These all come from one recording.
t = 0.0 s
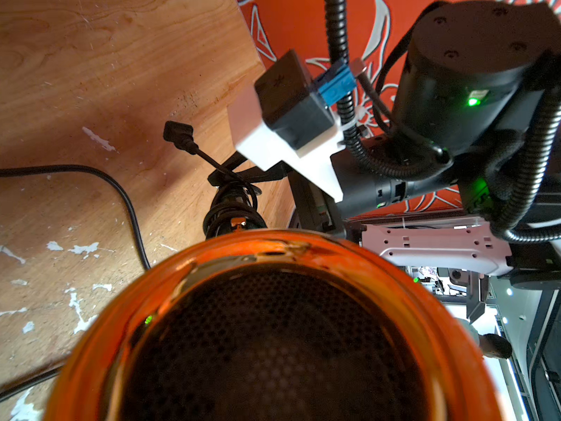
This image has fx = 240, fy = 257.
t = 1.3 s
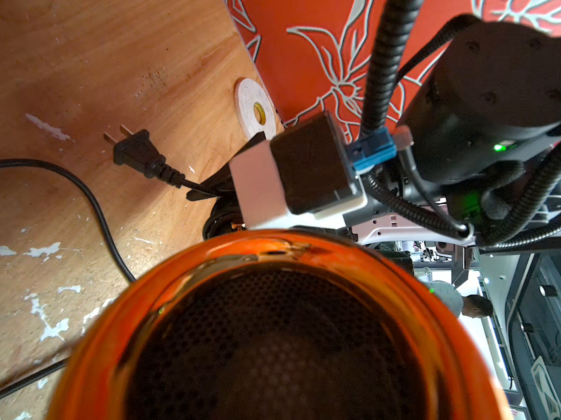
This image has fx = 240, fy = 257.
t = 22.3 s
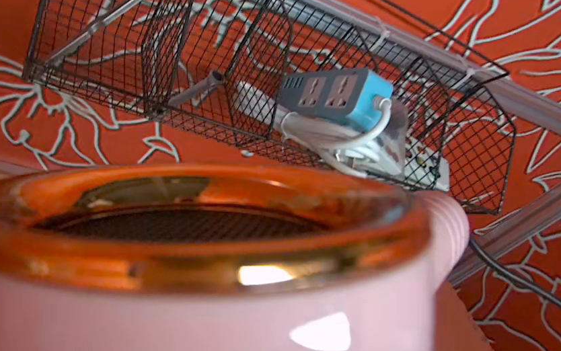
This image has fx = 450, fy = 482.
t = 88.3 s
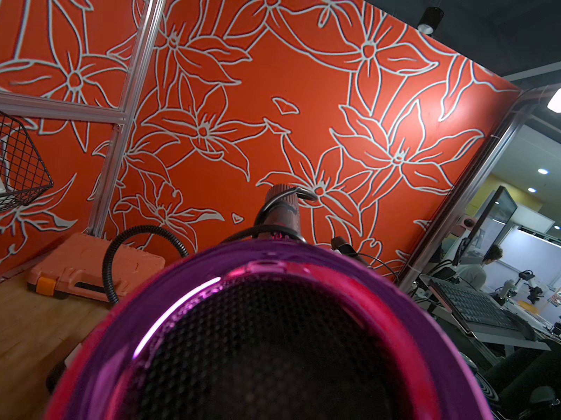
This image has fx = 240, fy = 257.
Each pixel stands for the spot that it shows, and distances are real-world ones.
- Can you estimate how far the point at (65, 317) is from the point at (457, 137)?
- ~1104 mm
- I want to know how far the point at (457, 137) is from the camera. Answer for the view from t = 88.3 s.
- ~713 mm
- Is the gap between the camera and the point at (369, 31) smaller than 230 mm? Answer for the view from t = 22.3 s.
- no
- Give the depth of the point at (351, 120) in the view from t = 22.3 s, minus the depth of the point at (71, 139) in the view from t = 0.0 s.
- 250 mm
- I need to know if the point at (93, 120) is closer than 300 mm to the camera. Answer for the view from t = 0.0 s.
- yes
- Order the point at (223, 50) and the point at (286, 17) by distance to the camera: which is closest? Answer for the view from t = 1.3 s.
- the point at (223, 50)
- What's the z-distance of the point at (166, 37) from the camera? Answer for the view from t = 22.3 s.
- ~502 mm
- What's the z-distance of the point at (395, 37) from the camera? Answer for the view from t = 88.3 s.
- ~645 mm
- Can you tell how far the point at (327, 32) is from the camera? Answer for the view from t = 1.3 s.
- ~486 mm
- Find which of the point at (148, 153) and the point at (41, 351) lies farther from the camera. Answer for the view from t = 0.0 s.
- the point at (148, 153)
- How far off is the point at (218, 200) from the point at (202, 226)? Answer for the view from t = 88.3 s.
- ~106 mm
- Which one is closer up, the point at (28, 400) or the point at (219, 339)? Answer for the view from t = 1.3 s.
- the point at (219, 339)
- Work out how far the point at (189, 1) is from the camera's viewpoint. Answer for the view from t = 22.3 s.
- ~484 mm
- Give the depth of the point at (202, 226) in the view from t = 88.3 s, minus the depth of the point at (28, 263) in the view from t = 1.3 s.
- 636 mm
